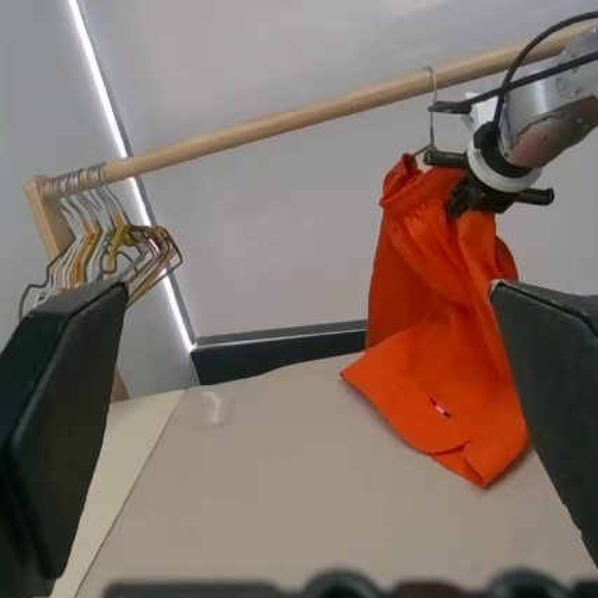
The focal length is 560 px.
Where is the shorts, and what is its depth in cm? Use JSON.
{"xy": [443, 313], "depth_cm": 65.2}
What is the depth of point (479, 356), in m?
0.56
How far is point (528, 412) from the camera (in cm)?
9.3
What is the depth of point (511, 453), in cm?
44.3
